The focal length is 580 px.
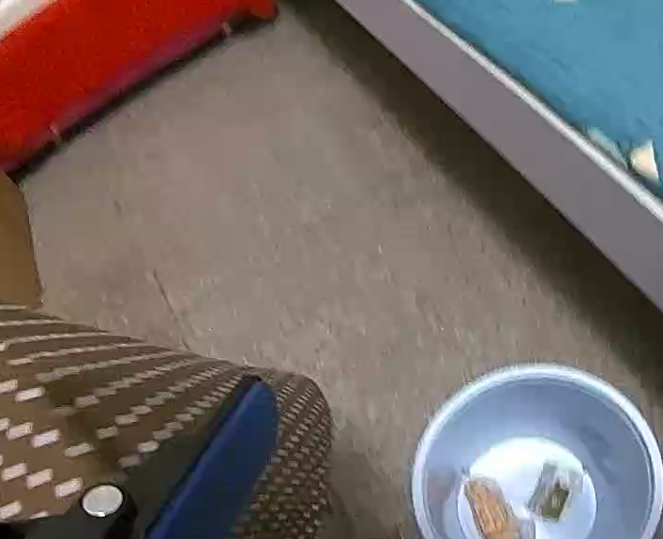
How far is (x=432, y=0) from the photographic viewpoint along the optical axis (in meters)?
0.639

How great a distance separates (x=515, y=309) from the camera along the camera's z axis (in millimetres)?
860

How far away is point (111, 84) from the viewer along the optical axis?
122.7cm

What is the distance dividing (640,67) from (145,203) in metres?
0.963

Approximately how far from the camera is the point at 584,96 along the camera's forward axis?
499 mm

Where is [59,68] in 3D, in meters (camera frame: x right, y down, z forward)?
(-0.628, -0.408, 1.122)

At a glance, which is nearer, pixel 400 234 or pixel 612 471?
pixel 612 471

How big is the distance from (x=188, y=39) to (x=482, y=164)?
2.465 ft

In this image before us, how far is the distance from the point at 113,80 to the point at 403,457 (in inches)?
39.91

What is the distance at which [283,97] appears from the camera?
120.5 centimetres

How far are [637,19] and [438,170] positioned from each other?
51.2 cm

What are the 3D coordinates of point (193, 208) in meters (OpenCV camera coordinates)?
(-0.277, -0.113, 1.118)

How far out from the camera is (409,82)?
44.74 inches

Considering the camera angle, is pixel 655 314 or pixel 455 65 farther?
pixel 655 314

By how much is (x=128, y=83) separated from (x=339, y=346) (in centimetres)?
81.3

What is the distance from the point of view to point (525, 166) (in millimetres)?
635

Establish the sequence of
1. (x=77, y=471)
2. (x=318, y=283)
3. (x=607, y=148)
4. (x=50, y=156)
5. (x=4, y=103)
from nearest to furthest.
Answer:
(x=77, y=471) → (x=607, y=148) → (x=318, y=283) → (x=4, y=103) → (x=50, y=156)

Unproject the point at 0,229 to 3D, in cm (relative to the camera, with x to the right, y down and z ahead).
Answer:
(-70.3, -6.3, 105.9)

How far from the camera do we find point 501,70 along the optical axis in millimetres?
572

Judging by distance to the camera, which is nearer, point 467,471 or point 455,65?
point 455,65

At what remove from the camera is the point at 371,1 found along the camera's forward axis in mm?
774

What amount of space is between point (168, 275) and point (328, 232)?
31.8 cm

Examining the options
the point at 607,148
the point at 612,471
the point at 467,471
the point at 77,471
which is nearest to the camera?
the point at 77,471
